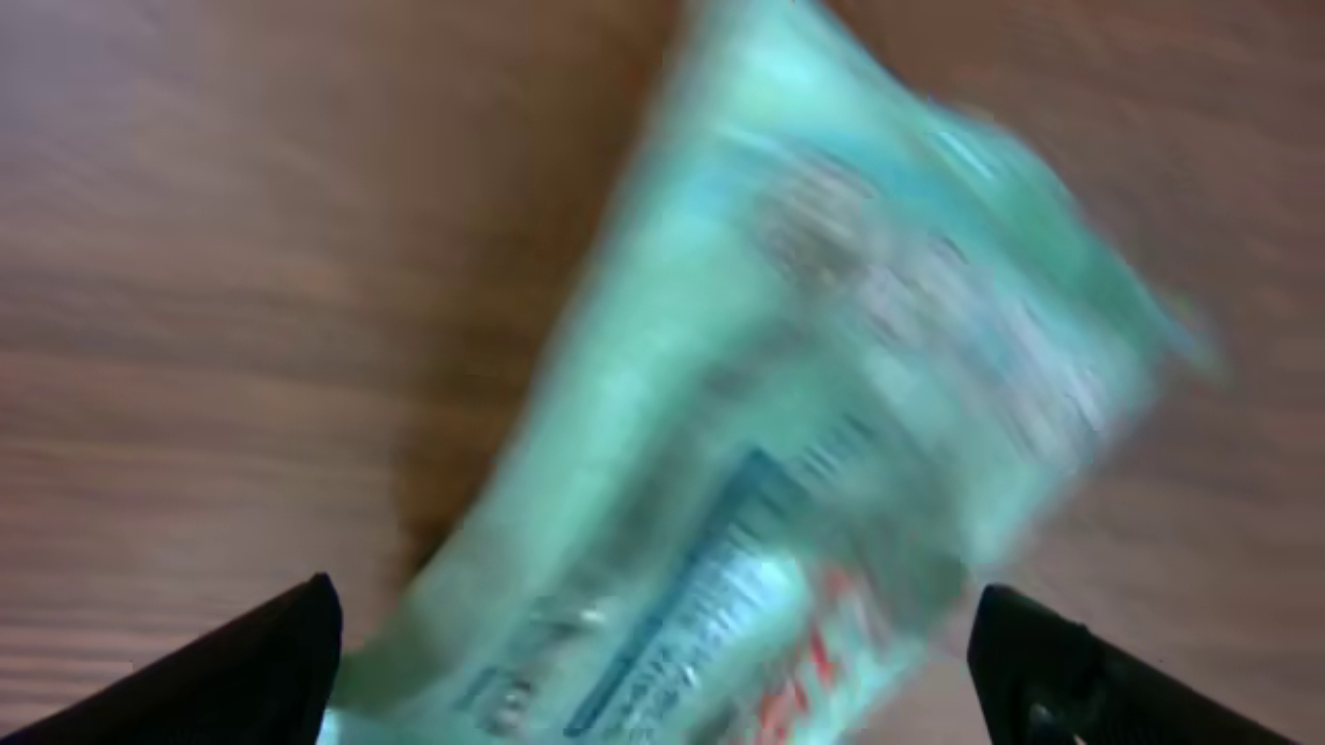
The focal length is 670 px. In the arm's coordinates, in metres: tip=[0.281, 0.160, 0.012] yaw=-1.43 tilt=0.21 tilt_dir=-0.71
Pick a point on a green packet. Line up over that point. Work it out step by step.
Green packet: at (862, 348)
Where the gripper would land: (649, 593)
Offset right in the picture ~ 0.033 m
Offset up in the picture ~ 0.036 m
Picture right, in the arm's axes = (cos(yaw), sin(yaw)) = (cos(-1.43), sin(-1.43)) = (0.140, -0.990)
Picture up, in the arm's axes = (-sin(yaw), cos(yaw)) = (0.990, 0.140)
Move = offset right * picture right + offset up * picture up = 0.033 * (0.140, -0.990) + 0.036 * (0.990, 0.140) = (0.040, -0.028) m
New position = tip + move = (0.281, 0.160) + (0.040, -0.028) = (0.321, 0.132) m
Length of the move = sqrt(0.040**2 + (-0.028)**2) = 0.049 m
Lined up before moving (within 0.02 m)? 0.049 >= 0.02, so no
